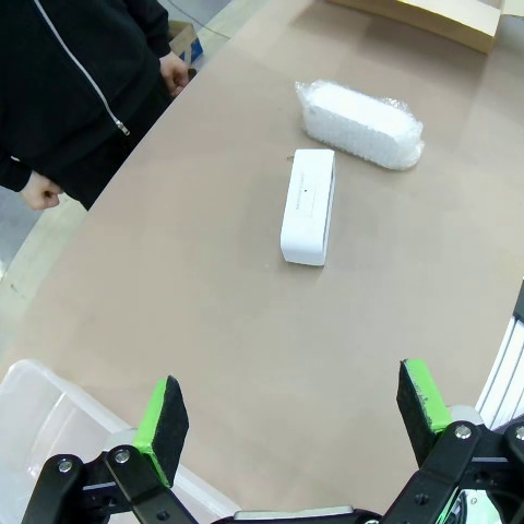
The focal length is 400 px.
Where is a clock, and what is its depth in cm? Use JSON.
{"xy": [308, 206], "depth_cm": 43.8}
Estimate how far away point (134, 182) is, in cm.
56.7
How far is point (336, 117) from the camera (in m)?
0.476
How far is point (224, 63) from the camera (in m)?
0.632
